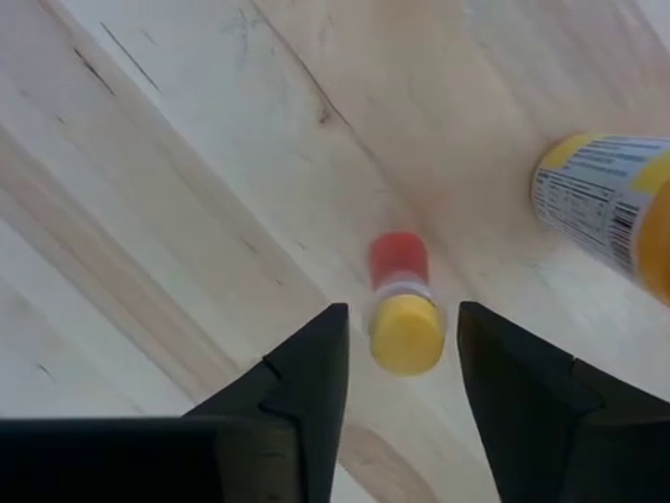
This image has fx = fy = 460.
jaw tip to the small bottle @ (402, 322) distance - 13 mm
